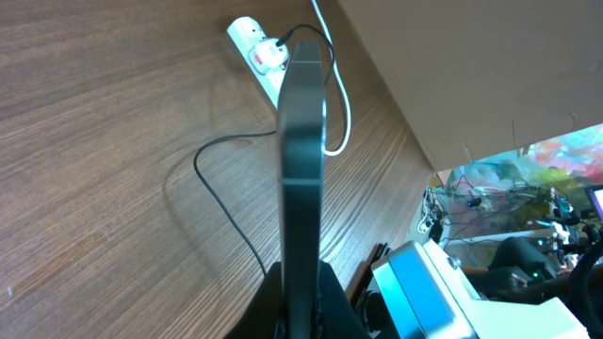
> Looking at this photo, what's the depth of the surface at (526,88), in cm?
Approximately 69 centimetres.
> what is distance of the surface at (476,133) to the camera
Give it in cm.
It's 80 centimetres away.
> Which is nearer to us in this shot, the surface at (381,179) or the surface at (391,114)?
Going with the surface at (381,179).
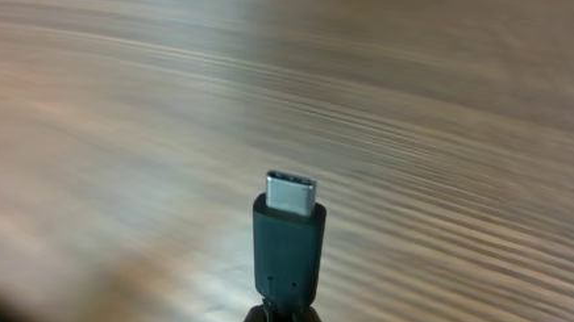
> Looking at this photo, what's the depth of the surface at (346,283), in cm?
Approximately 23 centimetres.
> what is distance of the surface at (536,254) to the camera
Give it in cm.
It's 19 centimetres away.
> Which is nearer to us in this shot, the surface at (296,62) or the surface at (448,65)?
Going with the surface at (448,65).
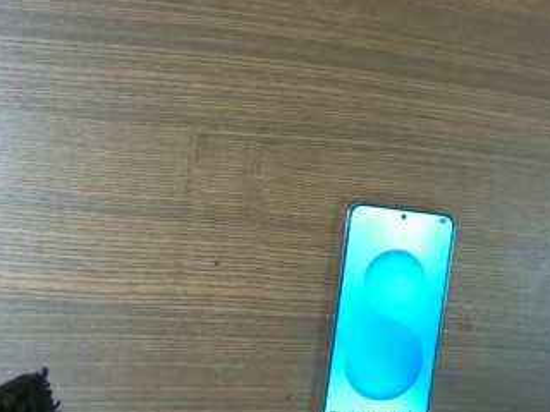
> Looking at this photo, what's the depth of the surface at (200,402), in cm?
Approximately 33 centimetres.
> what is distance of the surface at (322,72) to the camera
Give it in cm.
It's 34 centimetres away.
